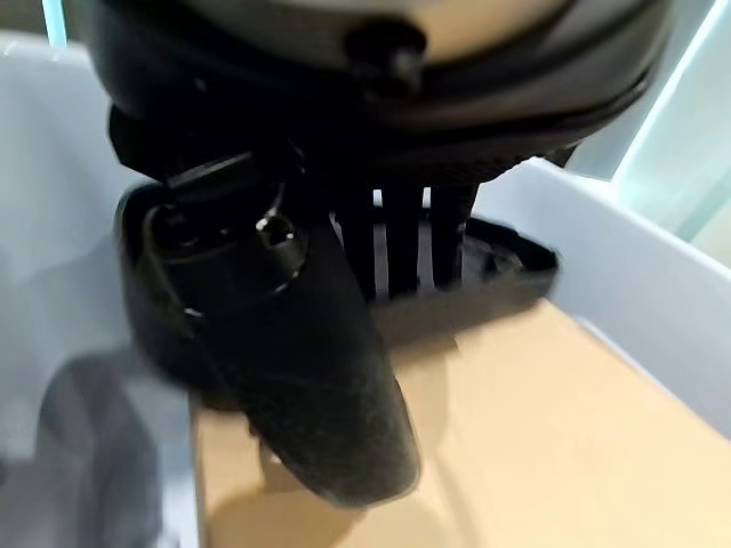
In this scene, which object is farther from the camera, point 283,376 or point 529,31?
point 283,376

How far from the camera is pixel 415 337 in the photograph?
0.454 feet

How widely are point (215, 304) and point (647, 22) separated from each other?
0.251 ft

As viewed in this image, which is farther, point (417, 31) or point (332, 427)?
point (332, 427)

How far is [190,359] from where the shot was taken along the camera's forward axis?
109 mm

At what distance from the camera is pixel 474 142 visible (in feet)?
0.203

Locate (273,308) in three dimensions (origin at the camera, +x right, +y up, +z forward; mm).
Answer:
(-17, -4, 62)

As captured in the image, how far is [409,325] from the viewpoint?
0.131 m

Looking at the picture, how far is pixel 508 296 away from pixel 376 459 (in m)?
0.102

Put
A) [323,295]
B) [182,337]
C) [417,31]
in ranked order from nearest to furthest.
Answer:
[417,31] → [323,295] → [182,337]

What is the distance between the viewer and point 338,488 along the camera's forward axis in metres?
0.084

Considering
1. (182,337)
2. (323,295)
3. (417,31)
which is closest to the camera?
(417,31)

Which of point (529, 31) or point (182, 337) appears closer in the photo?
point (529, 31)

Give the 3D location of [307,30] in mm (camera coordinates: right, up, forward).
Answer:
(-8, 33, 44)

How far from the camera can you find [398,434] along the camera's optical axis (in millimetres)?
86

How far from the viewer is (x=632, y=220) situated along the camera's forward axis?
0.273m

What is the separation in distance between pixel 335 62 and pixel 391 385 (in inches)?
2.57

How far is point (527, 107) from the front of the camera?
0.188 ft

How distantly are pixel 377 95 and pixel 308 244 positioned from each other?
0.026 metres

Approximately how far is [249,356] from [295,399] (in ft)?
0.045

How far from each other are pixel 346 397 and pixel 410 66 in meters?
0.061

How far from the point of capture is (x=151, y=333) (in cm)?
11.3

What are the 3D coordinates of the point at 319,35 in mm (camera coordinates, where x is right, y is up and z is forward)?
(-6, 32, 45)
